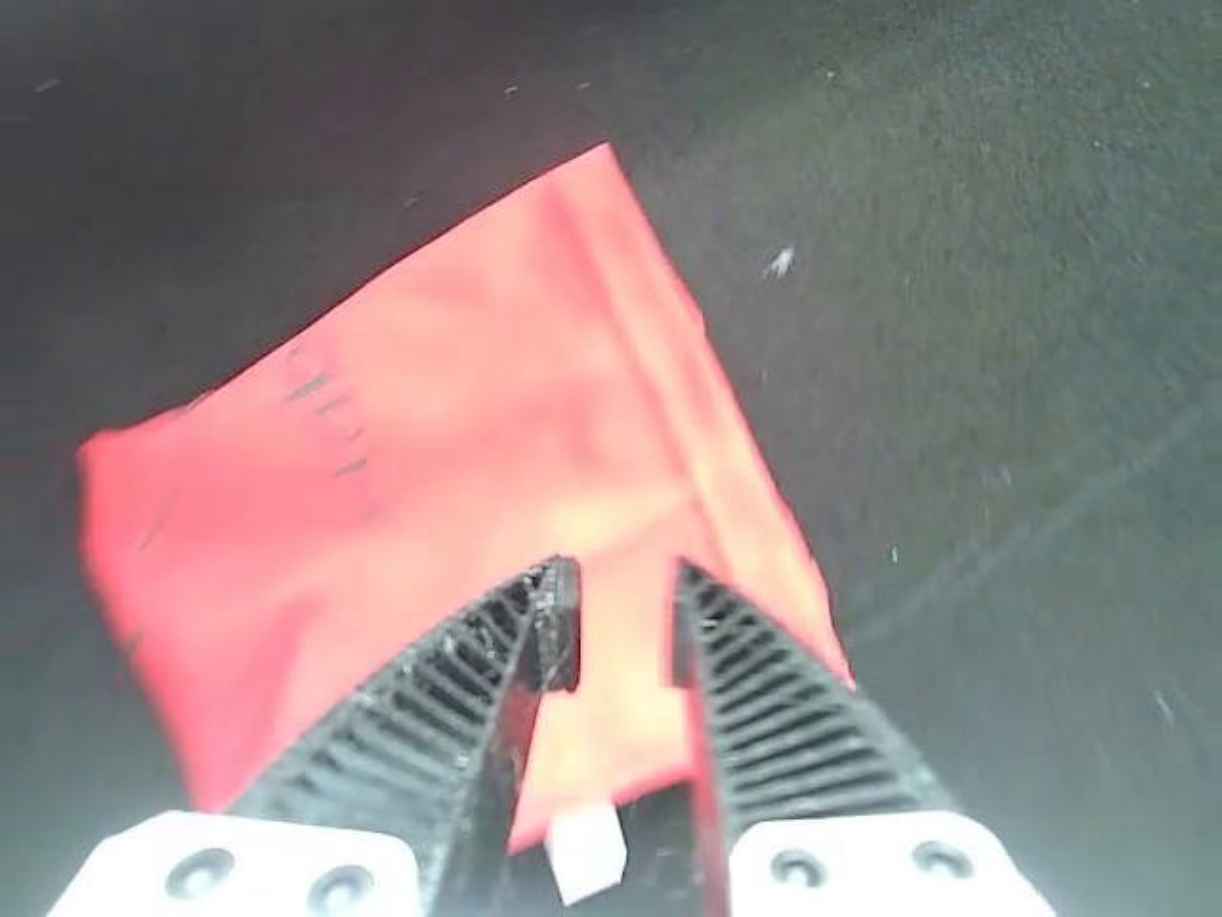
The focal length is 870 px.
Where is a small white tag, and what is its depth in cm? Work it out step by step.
Location: (589, 851)
Edge pixels: (551, 863), (624, 841)
Size in the image = √((624 − 551)² + (863 − 841)²) = 76 px
Actual size ≈ 1.8 cm
Depth = focal length × actual size / size in the image = 870 × 1.8 / 76 = 20.6 cm
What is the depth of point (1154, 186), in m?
0.248
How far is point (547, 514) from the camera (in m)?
0.211
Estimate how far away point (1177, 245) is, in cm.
24.5
